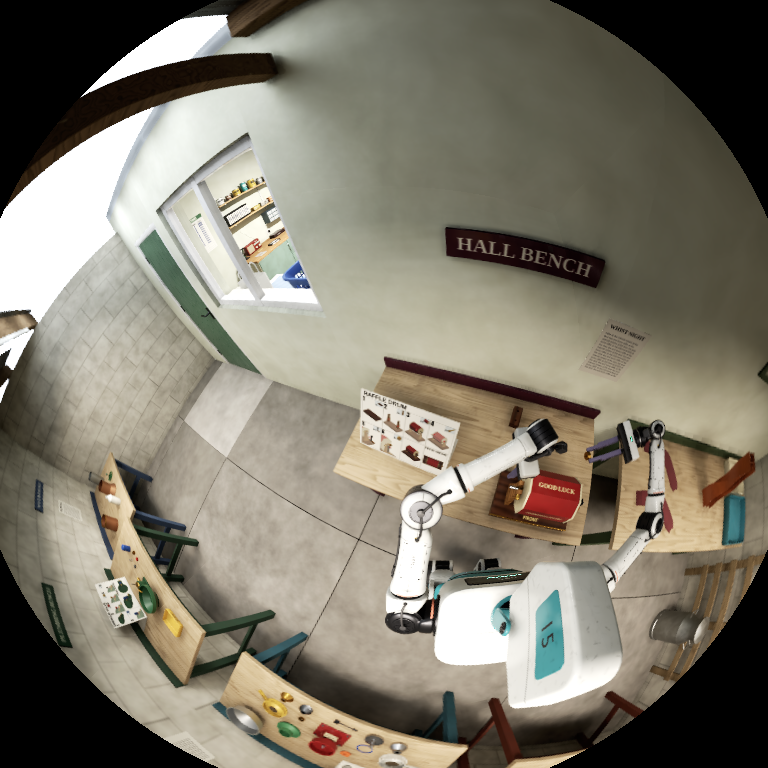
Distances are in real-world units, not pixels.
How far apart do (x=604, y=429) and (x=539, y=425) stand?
109.7 cm

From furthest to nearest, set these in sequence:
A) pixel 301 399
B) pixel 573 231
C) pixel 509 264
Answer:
pixel 301 399
pixel 509 264
pixel 573 231

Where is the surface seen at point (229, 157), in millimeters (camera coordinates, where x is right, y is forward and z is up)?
(-659, 613, 966)

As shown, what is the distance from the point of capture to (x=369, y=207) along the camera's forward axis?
68.0cm

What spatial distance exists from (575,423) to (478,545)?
1.060 meters

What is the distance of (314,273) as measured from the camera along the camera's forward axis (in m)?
1.037

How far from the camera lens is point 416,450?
1.020 metres

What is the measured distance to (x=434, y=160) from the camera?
0.479 meters

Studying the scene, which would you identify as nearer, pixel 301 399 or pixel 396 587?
pixel 396 587

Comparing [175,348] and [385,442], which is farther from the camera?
[175,348]

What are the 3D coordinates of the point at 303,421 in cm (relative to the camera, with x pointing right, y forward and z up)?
(-75.4, 226.2, -35.1)

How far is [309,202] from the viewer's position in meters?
0.723

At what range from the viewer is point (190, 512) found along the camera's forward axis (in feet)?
6.113

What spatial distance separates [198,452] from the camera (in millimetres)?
2273

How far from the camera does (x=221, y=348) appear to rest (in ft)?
8.609

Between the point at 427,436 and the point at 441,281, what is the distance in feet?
1.922

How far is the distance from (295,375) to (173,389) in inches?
81.77

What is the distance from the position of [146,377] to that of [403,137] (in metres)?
3.521

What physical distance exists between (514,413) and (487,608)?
89.0 cm

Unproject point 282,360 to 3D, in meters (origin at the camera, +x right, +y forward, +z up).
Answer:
(-0.870, 2.035, 0.201)

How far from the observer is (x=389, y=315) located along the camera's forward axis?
109.0cm

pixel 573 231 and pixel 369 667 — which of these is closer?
pixel 573 231

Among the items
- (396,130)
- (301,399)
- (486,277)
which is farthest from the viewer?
(301,399)
